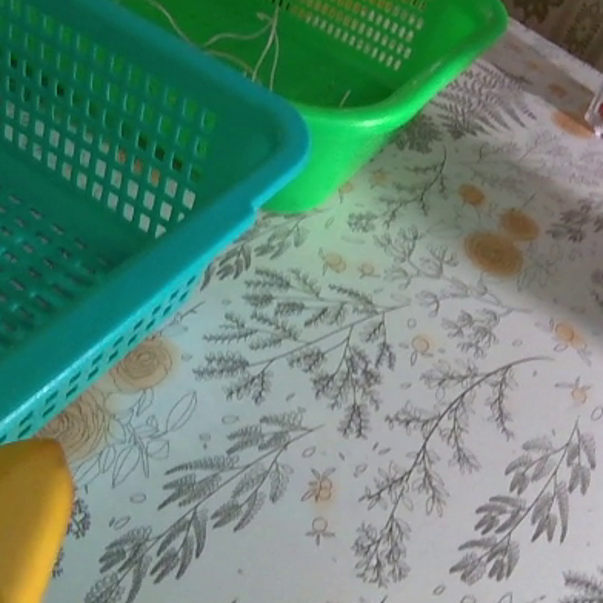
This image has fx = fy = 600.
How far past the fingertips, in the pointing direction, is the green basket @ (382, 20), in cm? 43.4 centimeters.
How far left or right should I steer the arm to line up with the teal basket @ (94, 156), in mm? Left: 131 millimeters.
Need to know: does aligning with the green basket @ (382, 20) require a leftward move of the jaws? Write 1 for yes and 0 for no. 0
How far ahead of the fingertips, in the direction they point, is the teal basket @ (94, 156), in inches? 8.4 inches.
